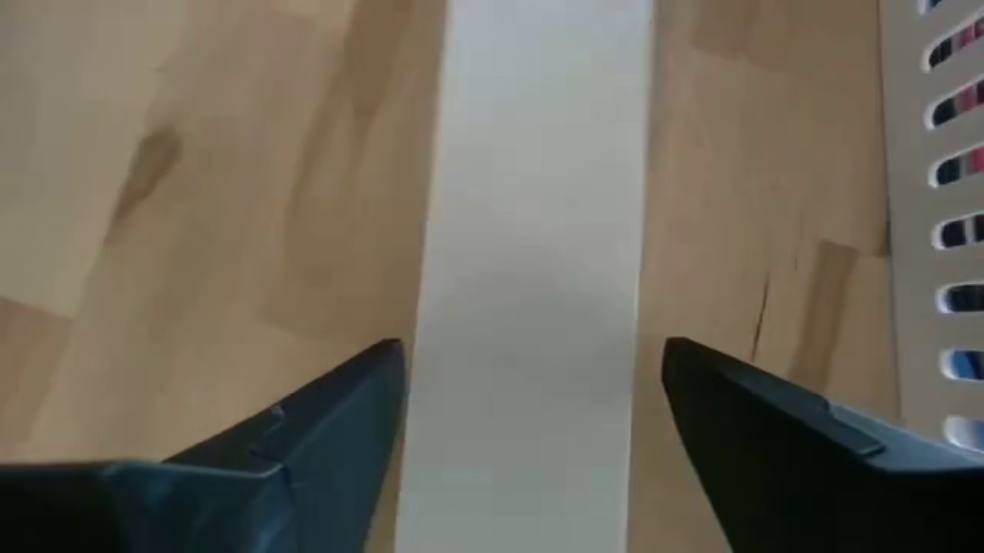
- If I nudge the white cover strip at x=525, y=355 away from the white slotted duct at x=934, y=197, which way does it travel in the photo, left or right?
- left
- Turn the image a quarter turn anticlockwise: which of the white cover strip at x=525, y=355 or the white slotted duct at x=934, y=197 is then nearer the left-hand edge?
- the white slotted duct
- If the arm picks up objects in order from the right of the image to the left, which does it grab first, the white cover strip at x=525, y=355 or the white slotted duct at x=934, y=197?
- the white slotted duct
